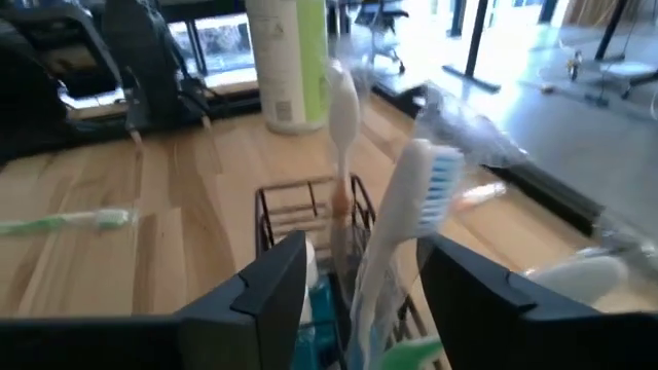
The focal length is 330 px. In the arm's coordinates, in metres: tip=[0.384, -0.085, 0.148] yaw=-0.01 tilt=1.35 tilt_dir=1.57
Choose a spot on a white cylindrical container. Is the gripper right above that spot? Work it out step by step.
White cylindrical container: at (286, 21)
Going straight down, the gripper lands: below the picture
Error right in the picture ≈ -0.073 m
Error up in the picture ≈ 0.383 m
Picture right, in the arm's axes = (cos(yaw), sin(yaw)) = (cos(-0.01), sin(-0.01)) = (1.000, -0.010)
Picture up, in the arm's axes = (-sin(yaw), cos(yaw)) = (0.010, 1.000)
Move = error right * picture right + error up * picture up = -0.073 * (1.000, -0.010) + 0.383 * (0.010, 1.000) = (-0.069, 0.384) m
Goal = tip + move = (0.384, -0.085) + (-0.069, 0.384) = (0.315, 0.299) m
Distance to move = sqrt((-0.069)^2 + 0.384^2) = 0.390 m
Lined up (within 0.02 m)? 0.390 >= 0.02, so no
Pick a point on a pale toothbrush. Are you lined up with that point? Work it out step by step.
Pale toothbrush: at (106, 219)
Going straight down, the gripper lands: below the picture
Error right in the picture ≈ -0.272 m
Error up in the picture ≈ 0.202 m
Picture right, in the arm's axes = (cos(yaw), sin(yaw)) = (cos(-0.01), sin(-0.01)) = (1.000, -0.010)
Picture up, in the arm's axes = (-sin(yaw), cos(yaw)) = (0.010, 1.000)
Move = error right * picture right + error up * picture up = -0.272 * (1.000, -0.010) + 0.202 * (0.010, 1.000) = (-0.270, 0.205) m
Goal = tip + move = (0.384, -0.085) + (-0.270, 0.205) = (0.114, 0.120) m
Distance to move = sqrt((-0.270)^2 + 0.205^2) = 0.339 m
Lined up (within 0.02 m)? 0.339 >= 0.02, so no
